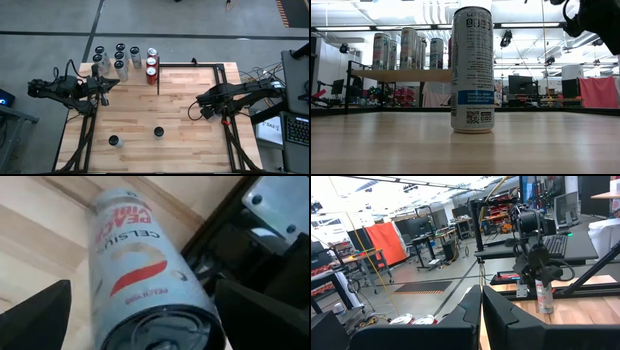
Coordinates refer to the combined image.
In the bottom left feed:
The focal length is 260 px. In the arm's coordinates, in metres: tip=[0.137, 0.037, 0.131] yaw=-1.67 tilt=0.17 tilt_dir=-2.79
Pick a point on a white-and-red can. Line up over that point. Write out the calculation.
White-and-red can: pixel (145, 298)
Where the gripper would land: (149, 292)
Error right in the image ≈ -0.002 m
Error up in the image ≈ 0.004 m
Image right, in the arm's axes = (cos(yaw), sin(yaw)) = (cos(-1.67), sin(-1.67)) = (-0.099, -0.995)
Image up, in the arm's axes = (-sin(yaw), cos(yaw)) = (0.995, -0.099)
Move = error right · image right + error up · image up = -0.002 · (-0.099, -0.995) + 0.004 · (0.995, -0.099) = (0.004, 0.002) m
Target = tip + move = (0.137, 0.037) + (0.004, 0.002) = (0.141, 0.039) m
Length of the move = √(0.004² + 0.002²) = 0.004 m
Already lined up (within 0.02 m)? 0.004 < 0.02, so yes
